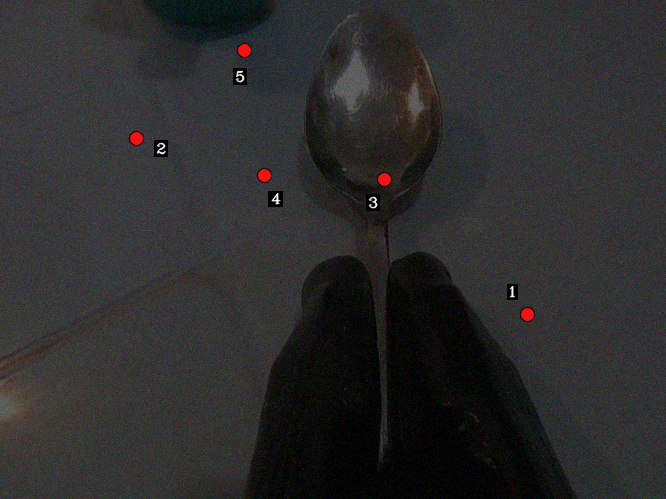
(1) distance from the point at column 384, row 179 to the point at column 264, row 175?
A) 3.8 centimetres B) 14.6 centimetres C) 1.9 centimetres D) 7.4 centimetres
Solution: A) 3.8 centimetres
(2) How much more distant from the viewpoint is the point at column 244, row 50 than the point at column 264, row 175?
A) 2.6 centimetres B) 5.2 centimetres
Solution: B) 5.2 centimetres
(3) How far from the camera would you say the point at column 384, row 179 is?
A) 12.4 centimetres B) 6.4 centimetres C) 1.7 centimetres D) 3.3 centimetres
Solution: A) 12.4 centimetres
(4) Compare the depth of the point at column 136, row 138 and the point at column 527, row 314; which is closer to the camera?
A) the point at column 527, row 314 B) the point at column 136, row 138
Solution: A) the point at column 527, row 314
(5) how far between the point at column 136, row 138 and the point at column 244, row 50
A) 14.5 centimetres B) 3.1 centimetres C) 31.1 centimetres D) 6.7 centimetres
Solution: D) 6.7 centimetres
